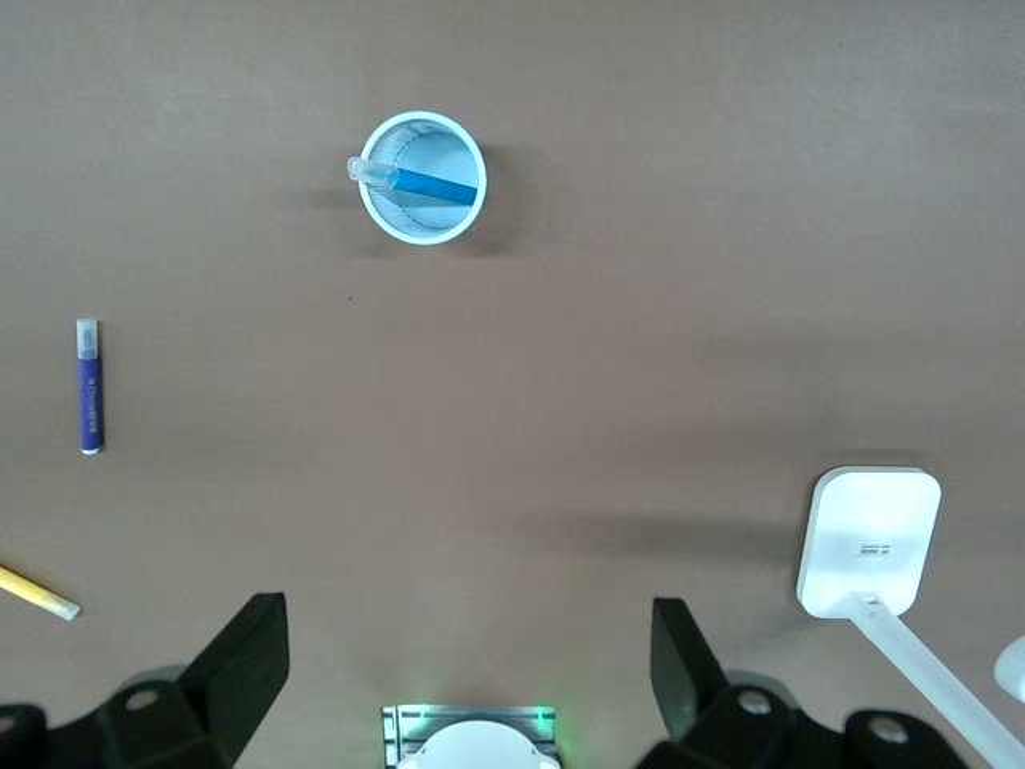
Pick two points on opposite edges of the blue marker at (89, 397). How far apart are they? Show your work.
Real size ≈ 13.0 cm
Opposite edges: (87, 319), (92, 453)
Apparent size = sqrt((92 - 87)^2 + (453 - 319)^2) = 134 px
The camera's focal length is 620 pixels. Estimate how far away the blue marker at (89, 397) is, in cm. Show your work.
Distance from the camera = focal length * real size / apparent size = 620 * 13.0 / 134 = 60.1 cm
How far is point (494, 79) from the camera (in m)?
0.50
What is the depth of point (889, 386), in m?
0.58
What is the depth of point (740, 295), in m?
0.56
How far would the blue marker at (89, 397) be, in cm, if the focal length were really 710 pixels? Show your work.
Distance from the camera = focal length * real size / apparent size = 710 * 13.0 / 134 = 68.9 cm
